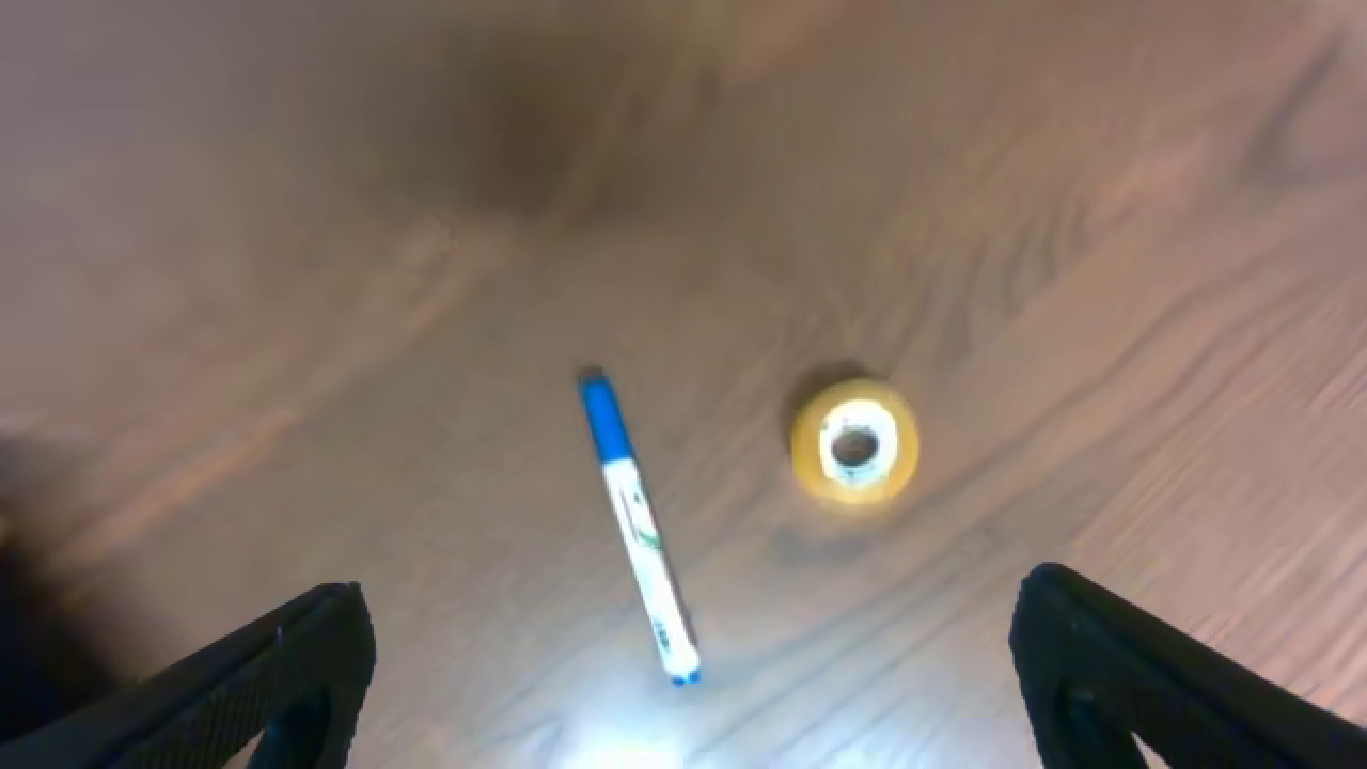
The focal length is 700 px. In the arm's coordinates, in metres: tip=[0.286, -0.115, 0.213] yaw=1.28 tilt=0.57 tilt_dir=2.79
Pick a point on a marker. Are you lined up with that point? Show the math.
Marker: pixel (676, 644)
Spot straight below the gripper: (659, 526)
Offset right in the image ≈ 0.008 m
Offset up in the image ≈ -0.052 m
Image right, in the arm's axes = (cos(yaw), sin(yaw)) = (cos(1.28), sin(1.28)) = (0.287, 0.958)
Image up, in the arm's axes = (-sin(yaw), cos(yaw)) = (-0.958, 0.287)
Move = offset right × image right + offset up × image up = 0.008 × (0.287, 0.958) + (-0.052) × (-0.958, 0.287) = (0.052, -0.007) m
New position = tip + move = (0.286, -0.115) + (0.052, -0.007) = (0.338, -0.122) m
Distance to move = √(0.052² + (-0.007)²) = 0.052 m
Lined up (within 0.02 m)? 0.052 ≥ 0.02, so no
